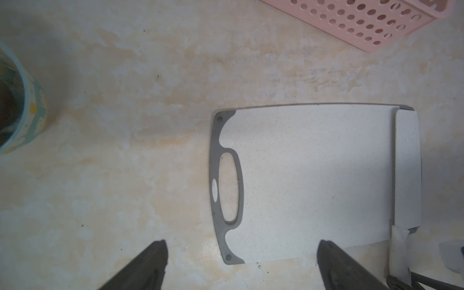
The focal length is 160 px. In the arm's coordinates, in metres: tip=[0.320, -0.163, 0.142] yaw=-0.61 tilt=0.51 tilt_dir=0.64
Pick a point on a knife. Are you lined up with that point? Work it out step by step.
Knife: pixel (407, 168)
Going straight down, the gripper lands at: (218, 190)
Offset right in the picture ≈ 0.311 m
Offset up in the picture ≈ 0.022 m
Picture right, in the arm's axes = (cos(yaw), sin(yaw)) = (cos(-0.61), sin(-0.61)) = (0.820, -0.573)
Picture up, in the arm's axes = (-sin(yaw), cos(yaw)) = (0.573, 0.820)
Move = offset right * picture right + offset up * picture up = 0.311 * (0.820, -0.573) + 0.022 * (0.573, 0.820) = (0.268, -0.160) m
Target = tip + move = (0.320, -0.163) + (0.268, -0.160) = (0.588, -0.323) m
Length of the move = sqrt(0.268^2 + (-0.160)^2) = 0.312 m
Lined up (within 0.02 m)? 0.312 >= 0.02, so no
